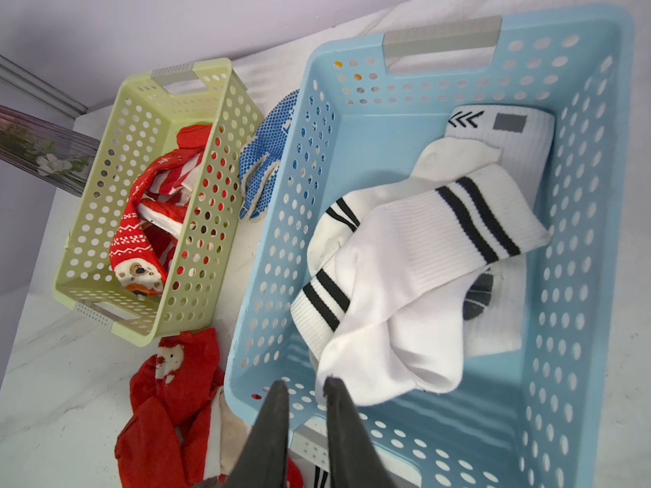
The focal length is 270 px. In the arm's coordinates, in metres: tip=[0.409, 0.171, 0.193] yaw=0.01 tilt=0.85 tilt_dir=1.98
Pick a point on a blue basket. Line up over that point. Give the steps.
Blue basket: at (510, 431)
Spot straight below the gripper: (369, 363)
Gap right in the image ≈ 0.087 m
Gap up in the image ≈ -0.044 m
Image right, in the arm's axes = (cos(yaw), sin(yaw)) = (cos(0.01), sin(0.01)) = (1.000, 0.010)
Image up, in the arm's axes = (-sin(yaw), cos(yaw)) = (-0.010, 1.000)
Move = gap right × image right + gap up × image up = 0.087 × (1.000, 0.010) + (-0.044) × (-0.010, 1.000) = (0.087, -0.043) m
New position = tip + move = (0.409, 0.171) + (0.087, -0.043) = (0.496, 0.128) m
Distance to move = √(0.087² + (-0.043)²) = 0.097 m
Lined up before moving (within 0.02 m)? 0.097 ≥ 0.02, so no
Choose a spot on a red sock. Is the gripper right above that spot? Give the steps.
Red sock: at (147, 451)
Spot straight below the gripper: (369, 363)
Gap right in the image ≈ -0.233 m
Gap up in the image ≈ -0.091 m
Image right, in the arm's axes = (cos(yaw), sin(yaw)) = (cos(0.01), sin(0.01)) = (1.000, 0.010)
Image up, in the arm's axes = (-sin(yaw), cos(yaw)) = (-0.010, 1.000)
Move = gap right × image right + gap up × image up = -0.233 × (1.000, 0.010) + (-0.091) × (-0.010, 1.000) = (-0.232, -0.093) m
New position = tip + move = (0.409, 0.171) + (-0.232, -0.093) = (0.177, 0.078) m
Distance to move = √((-0.232)² + (-0.093)²) = 0.250 m
Lined up (within 0.02 m)? 0.250 ≥ 0.02, so no
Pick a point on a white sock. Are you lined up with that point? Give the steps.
White sock: at (429, 238)
Spot straight below the gripper: (369, 363)
Gap right in the image ≈ 0.048 m
Gap up in the image ≈ 0.083 m
Image right, in the arm's axes = (cos(yaw), sin(yaw)) = (cos(0.01), sin(0.01)) = (1.000, 0.010)
Image up, in the arm's axes = (-sin(yaw), cos(yaw)) = (-0.010, 1.000)
Move = gap right × image right + gap up × image up = 0.048 × (1.000, 0.010) + 0.083 × (-0.010, 1.000) = (0.047, 0.083) m
New position = tip + move = (0.409, 0.171) + (0.047, 0.083) = (0.456, 0.254) m
Distance to move = √(0.047² + 0.083²) = 0.095 m
Lined up (within 0.02 m)? 0.095 ≥ 0.02, so no
